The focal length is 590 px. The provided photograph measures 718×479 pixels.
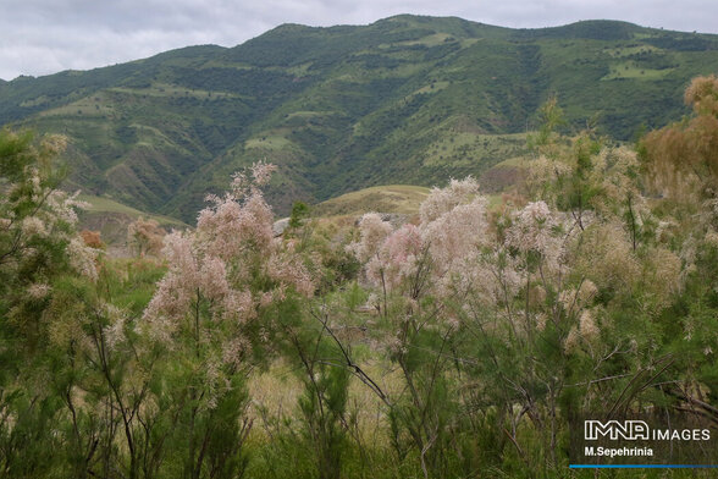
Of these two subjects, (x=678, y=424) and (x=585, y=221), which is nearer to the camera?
(x=678, y=424)

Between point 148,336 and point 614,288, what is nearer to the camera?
point 148,336

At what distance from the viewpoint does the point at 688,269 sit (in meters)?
6.37

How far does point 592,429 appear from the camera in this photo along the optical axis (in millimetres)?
5200

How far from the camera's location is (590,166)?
8238mm

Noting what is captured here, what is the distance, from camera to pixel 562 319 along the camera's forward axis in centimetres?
536

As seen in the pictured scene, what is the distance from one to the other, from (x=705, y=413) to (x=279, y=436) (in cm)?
447

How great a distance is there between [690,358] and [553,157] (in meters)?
3.87

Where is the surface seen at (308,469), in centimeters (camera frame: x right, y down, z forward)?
(-47, 214, 553)

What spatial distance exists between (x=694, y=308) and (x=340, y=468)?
142 inches

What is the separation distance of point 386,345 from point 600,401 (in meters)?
2.05

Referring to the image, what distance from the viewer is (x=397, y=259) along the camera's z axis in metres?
6.24

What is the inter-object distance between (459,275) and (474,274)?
270 mm

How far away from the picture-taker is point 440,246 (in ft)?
20.1

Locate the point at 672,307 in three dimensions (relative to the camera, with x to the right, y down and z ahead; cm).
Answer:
(337, 73, 620)

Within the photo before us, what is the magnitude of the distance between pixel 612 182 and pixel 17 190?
7.02 meters

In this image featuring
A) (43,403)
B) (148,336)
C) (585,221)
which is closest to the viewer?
(148,336)

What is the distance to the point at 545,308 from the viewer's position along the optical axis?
554 centimetres

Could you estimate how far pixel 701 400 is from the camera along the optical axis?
5.82 m

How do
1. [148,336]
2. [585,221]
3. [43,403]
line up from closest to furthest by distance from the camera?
[148,336]
[43,403]
[585,221]

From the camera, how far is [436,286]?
5891mm

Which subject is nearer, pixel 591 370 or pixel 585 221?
pixel 591 370

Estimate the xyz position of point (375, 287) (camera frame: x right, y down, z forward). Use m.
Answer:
(0.18, 0.51, 6.30)
